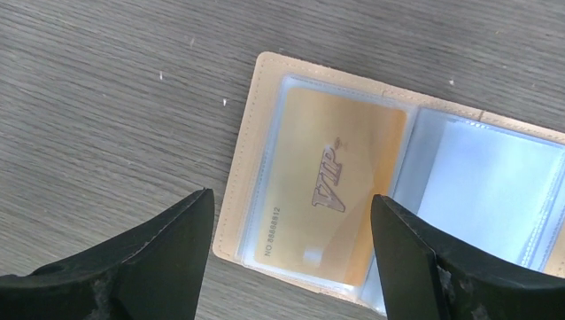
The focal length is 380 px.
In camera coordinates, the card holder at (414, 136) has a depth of 6.5 in.
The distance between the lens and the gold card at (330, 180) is 7.1 in.
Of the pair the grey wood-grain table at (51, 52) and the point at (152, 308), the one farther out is the grey wood-grain table at (51, 52).
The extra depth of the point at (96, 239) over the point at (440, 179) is 1.8 in.
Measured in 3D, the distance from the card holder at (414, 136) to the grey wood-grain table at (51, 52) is 7.3 in.
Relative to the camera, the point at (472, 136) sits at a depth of 6.2 in.
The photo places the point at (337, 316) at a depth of 7.5 in.
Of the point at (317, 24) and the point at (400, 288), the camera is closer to the point at (400, 288).
